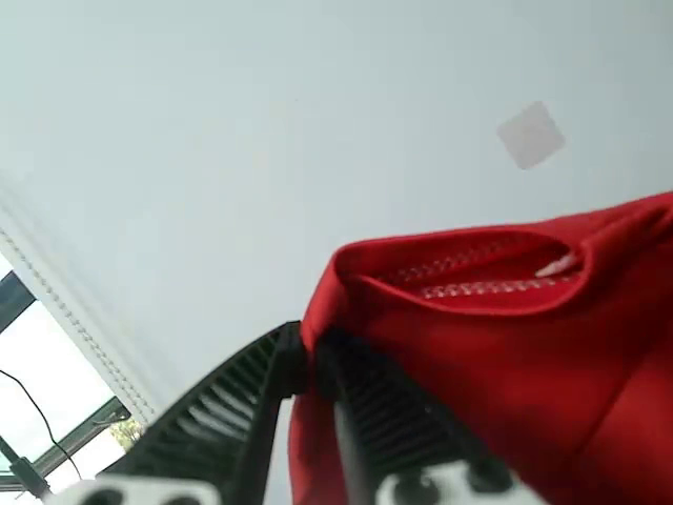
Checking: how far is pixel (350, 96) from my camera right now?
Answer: 54.0 centimetres.
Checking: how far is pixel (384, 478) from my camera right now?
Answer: 7.8 centimetres.
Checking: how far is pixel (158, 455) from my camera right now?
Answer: 8.4 centimetres.
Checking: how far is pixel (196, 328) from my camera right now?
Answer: 56.5 centimetres.
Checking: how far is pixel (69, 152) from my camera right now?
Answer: 54.7 centimetres.
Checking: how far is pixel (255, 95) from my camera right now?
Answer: 53.9 centimetres.
